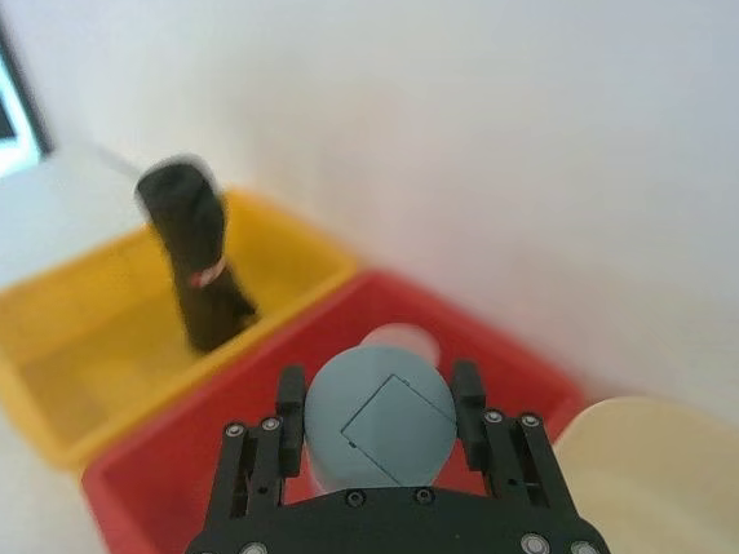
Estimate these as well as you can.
closer: the spot at pixel (443,340) or the spot at pixel (79,127) = spot at pixel (443,340)
depth reading for the spot at pixel (434,536) (cm) = 10
the spot at pixel (566,375) depth (from camera) (cm) = 35
the spot at pixel (195,12) depth (cm) = 40
